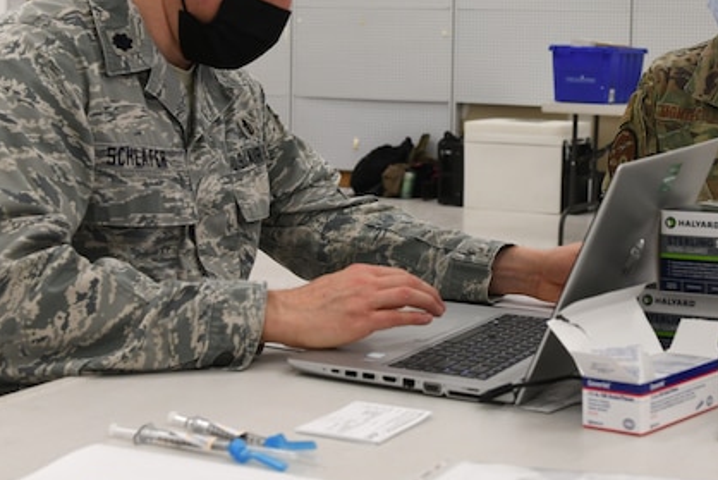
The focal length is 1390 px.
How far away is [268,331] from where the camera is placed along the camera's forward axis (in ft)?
4.81

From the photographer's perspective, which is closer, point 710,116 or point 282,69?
point 710,116

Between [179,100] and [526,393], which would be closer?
[526,393]

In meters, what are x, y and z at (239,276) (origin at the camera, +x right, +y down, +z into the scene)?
(-0.15, 0.05, 1.81)

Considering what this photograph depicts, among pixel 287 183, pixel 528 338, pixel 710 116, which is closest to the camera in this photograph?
pixel 528 338

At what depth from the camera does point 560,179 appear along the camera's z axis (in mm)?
7142

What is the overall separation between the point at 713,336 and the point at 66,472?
0.65 meters

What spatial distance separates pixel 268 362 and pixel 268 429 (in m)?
0.27

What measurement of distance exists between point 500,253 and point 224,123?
39cm

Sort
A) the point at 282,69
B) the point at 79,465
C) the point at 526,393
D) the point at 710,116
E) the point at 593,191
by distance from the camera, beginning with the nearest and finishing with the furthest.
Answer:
the point at 79,465, the point at 526,393, the point at 710,116, the point at 593,191, the point at 282,69

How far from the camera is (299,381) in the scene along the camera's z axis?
4.64ft

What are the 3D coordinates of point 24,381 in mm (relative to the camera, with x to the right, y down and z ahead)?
(-348, 147, 1466)

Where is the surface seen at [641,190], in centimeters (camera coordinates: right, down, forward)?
(28, -5, 135)

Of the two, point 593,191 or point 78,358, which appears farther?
point 593,191

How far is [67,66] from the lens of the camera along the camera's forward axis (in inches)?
61.6

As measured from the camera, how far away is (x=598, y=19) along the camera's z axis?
7.93 metres

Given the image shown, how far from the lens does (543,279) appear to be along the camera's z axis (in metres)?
1.78

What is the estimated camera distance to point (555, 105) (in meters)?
6.53

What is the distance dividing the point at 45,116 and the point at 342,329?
0.39 m

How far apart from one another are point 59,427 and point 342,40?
25.0ft

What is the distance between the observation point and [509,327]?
1632 mm

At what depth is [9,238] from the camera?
140 centimetres

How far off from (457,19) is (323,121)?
1.13 metres
